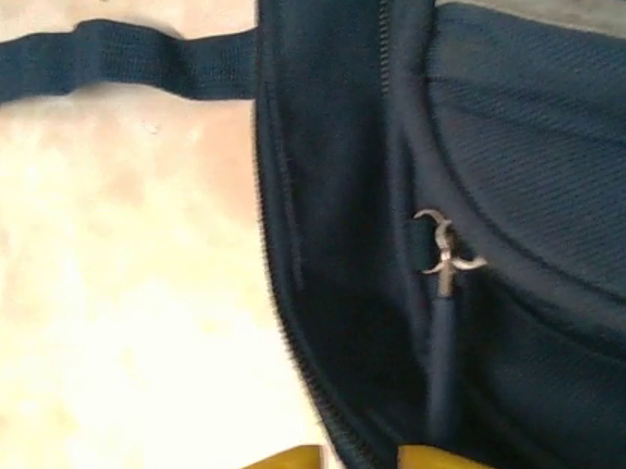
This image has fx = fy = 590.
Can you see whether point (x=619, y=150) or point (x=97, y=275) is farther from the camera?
point (x=97, y=275)
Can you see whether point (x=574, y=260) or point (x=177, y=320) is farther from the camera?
point (x=177, y=320)
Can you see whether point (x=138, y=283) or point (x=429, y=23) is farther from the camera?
point (x=138, y=283)
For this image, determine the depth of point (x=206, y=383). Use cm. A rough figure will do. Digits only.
18
